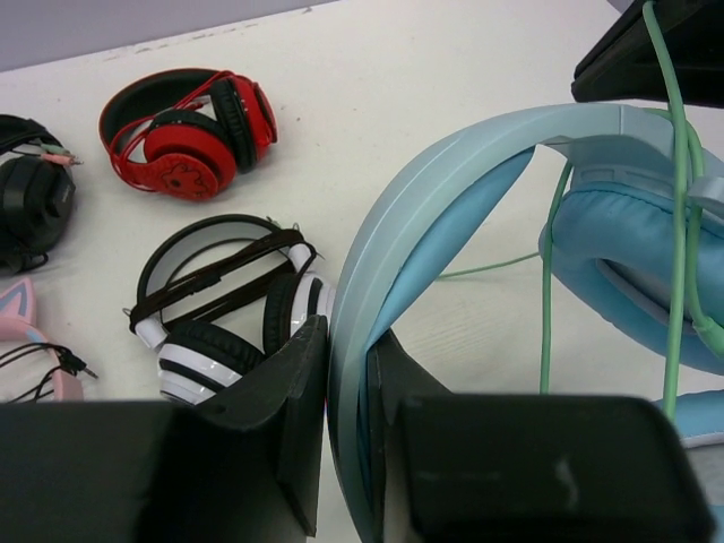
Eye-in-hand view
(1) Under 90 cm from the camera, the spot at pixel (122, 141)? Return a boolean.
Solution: true
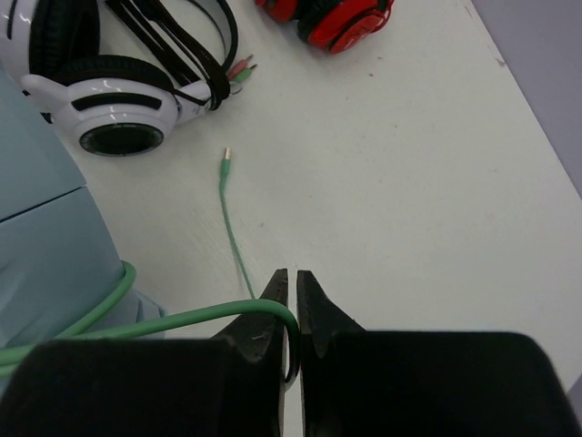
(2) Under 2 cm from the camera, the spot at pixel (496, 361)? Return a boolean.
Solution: false
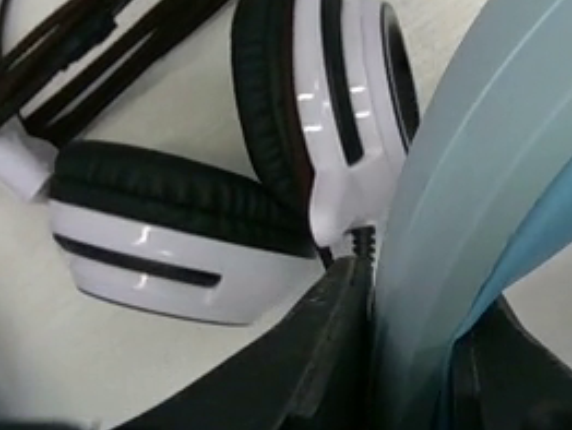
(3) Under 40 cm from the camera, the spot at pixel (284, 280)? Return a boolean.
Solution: true
